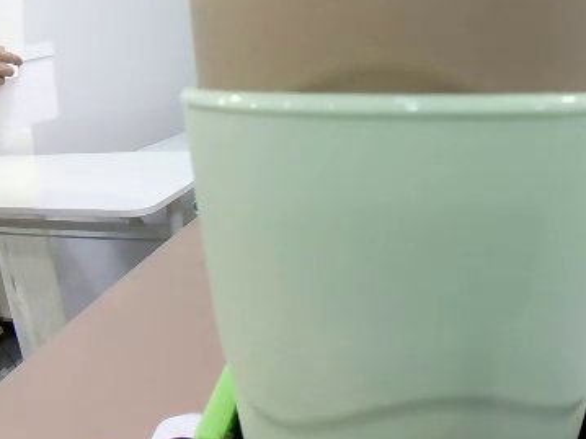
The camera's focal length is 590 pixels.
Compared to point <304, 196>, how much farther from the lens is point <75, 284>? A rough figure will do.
about 81 inches
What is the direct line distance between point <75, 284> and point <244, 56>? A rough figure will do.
about 88 inches
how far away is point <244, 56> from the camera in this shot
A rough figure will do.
about 3 inches
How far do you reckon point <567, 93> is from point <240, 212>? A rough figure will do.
about 2 inches
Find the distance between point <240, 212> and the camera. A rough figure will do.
about 3 inches
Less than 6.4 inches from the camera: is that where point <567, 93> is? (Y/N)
Y
